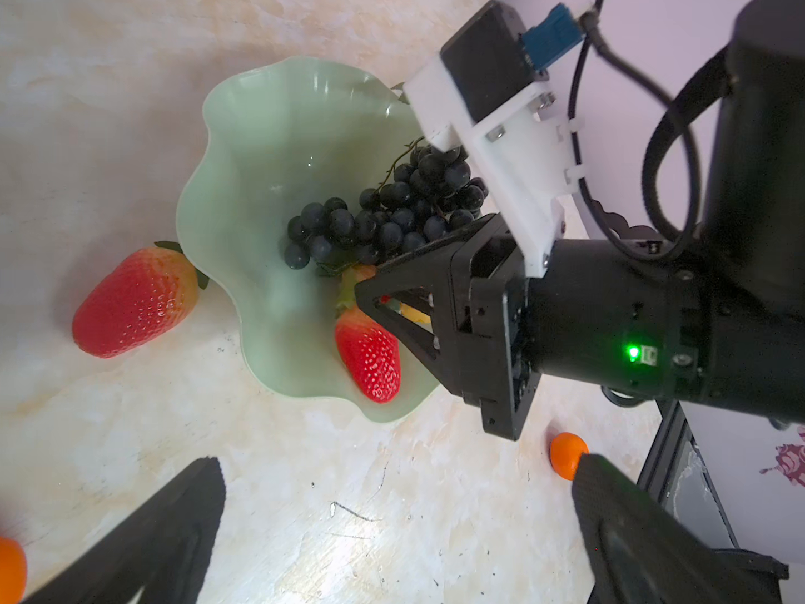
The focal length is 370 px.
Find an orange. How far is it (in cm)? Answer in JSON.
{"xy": [569, 448], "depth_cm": 38.0}
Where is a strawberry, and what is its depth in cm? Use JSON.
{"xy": [143, 298], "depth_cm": 18.7}
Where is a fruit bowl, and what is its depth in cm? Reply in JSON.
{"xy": [309, 126], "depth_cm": 27.1}
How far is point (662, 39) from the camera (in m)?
0.53
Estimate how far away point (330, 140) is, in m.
0.29
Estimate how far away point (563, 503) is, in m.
0.39
